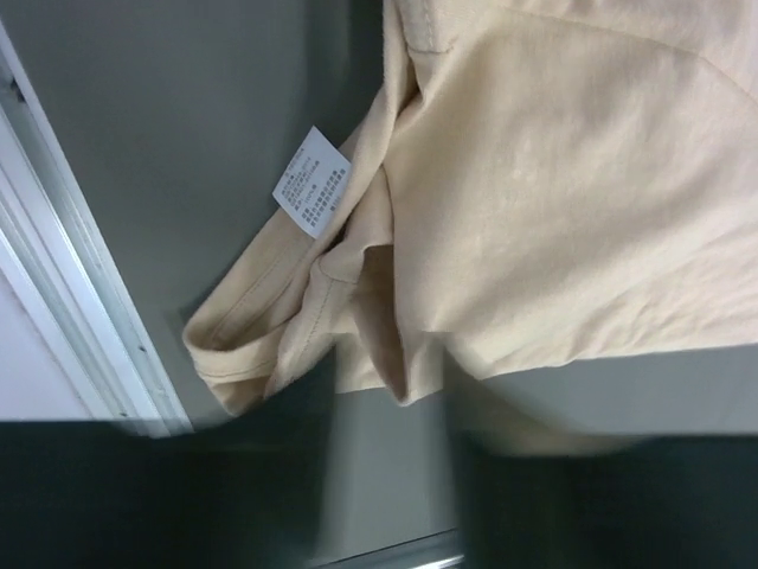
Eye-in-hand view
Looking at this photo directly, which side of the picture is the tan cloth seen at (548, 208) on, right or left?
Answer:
Right
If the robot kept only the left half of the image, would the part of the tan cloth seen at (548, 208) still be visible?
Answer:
No
